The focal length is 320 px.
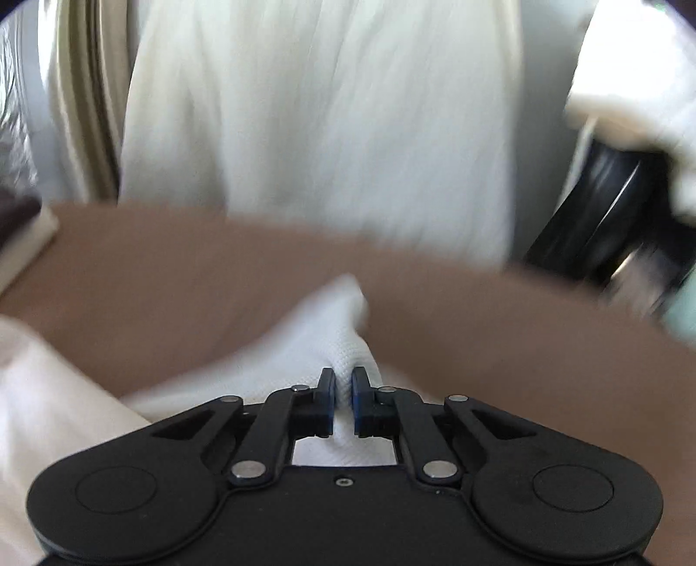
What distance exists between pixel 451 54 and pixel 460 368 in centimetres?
49.2

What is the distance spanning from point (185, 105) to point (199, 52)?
123mm

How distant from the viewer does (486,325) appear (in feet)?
0.88

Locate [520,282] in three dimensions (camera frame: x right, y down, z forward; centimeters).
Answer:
(19.2, -2.0, 30.9)

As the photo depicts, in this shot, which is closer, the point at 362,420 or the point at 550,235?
the point at 362,420

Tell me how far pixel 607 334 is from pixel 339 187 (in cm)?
47.6

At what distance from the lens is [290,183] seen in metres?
0.53

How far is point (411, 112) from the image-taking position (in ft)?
1.52

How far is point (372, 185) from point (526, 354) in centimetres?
40.1

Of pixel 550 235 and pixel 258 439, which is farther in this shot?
pixel 550 235

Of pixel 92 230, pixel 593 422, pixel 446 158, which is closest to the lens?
pixel 593 422

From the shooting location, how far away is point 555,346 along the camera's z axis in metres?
0.25

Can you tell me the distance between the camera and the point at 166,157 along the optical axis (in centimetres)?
61.0

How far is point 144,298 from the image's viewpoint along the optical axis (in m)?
0.29

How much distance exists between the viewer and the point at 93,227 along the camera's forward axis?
399 millimetres

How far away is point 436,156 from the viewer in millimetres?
492

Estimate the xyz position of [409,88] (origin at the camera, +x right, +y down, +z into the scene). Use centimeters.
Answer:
(11.0, -35.1, 44.1)

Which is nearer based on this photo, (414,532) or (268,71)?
(414,532)

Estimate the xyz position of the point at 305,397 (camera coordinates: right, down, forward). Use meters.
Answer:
(-0.012, 0.030, 0.098)

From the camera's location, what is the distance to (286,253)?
0.33 m

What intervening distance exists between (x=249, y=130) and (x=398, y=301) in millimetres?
430

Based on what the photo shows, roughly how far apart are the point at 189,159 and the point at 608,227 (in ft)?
3.08

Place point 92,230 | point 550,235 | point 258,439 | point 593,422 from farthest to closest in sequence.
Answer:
point 550,235, point 92,230, point 593,422, point 258,439
